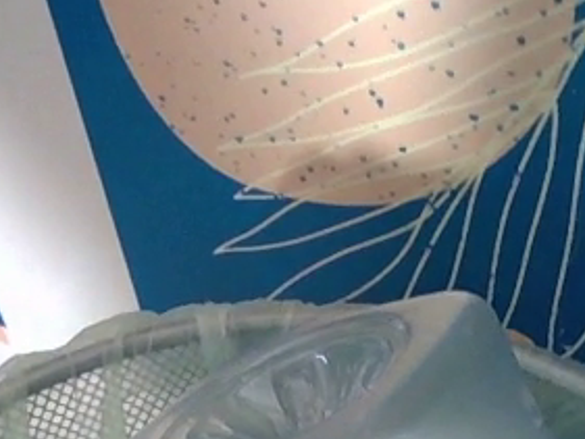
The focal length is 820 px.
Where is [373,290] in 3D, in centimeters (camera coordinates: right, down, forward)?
(3.2, 2.9, 32.5)

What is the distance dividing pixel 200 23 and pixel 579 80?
0.130 metres

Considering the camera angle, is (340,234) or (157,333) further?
(340,234)

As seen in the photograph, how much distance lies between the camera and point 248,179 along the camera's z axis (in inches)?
12.84

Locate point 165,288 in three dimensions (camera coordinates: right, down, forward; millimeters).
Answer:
(-62, 34, 395)

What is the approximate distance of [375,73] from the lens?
0.891 feet

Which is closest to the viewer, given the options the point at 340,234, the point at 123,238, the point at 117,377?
the point at 117,377

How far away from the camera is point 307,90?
28.9cm

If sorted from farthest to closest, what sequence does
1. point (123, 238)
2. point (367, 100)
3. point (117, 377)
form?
point (123, 238) → point (367, 100) → point (117, 377)

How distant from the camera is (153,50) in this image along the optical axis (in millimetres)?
313

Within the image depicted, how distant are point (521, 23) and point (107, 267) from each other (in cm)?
24.5

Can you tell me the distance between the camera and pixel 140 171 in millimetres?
355

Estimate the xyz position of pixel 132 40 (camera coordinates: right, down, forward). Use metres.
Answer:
(-0.061, -0.067, 0.316)

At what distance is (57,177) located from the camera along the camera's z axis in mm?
387

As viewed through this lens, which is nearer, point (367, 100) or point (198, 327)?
point (198, 327)

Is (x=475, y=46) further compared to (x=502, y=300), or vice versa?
(x=502, y=300)

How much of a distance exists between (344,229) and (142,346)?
0.104 m

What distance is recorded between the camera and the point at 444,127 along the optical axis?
269 mm

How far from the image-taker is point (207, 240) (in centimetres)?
35.9

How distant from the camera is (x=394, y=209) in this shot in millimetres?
298

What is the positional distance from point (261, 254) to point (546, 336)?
0.120 m

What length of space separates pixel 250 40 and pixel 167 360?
4.54 inches

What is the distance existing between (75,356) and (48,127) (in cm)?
16.3
